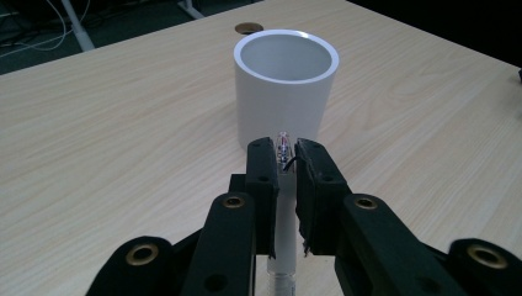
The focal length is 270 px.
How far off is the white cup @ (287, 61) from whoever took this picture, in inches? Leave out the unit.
10.3

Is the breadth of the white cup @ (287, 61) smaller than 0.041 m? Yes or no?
No

